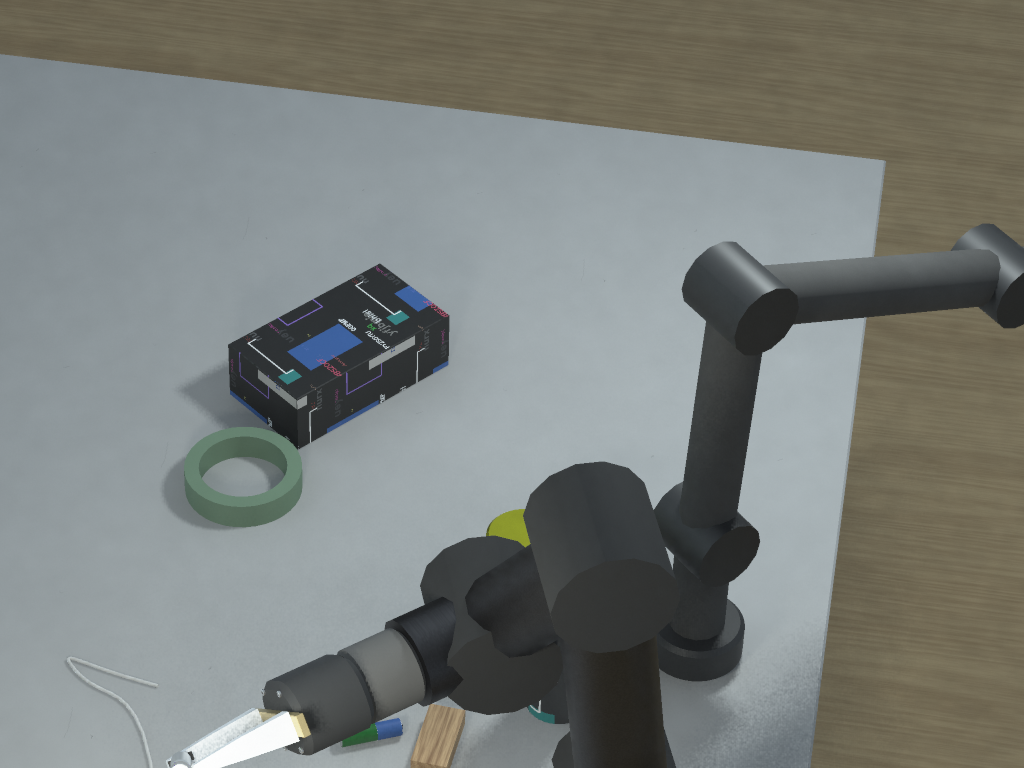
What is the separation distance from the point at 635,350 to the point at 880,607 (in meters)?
1.104

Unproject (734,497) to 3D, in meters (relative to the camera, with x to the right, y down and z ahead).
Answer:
(0.174, 0.089, 2.557)

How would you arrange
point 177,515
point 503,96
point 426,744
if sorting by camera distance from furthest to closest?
point 503,96 > point 177,515 > point 426,744

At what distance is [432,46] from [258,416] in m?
2.017

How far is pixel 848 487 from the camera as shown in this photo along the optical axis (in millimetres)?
4139

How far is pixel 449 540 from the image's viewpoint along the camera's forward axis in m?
2.779

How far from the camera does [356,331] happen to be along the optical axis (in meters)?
2.889

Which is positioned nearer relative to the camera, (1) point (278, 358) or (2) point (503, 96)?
(1) point (278, 358)

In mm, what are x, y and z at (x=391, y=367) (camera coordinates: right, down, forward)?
(-107, -15, 2890)

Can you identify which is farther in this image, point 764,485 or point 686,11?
point 686,11

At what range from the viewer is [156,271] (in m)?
3.037

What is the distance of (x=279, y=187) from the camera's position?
3.138 meters

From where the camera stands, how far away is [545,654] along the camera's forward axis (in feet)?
7.602

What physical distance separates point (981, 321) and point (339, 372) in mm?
1733

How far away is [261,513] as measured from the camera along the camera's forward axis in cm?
277.8

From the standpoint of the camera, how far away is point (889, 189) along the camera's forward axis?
181.25 inches

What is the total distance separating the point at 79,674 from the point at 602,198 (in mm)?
778
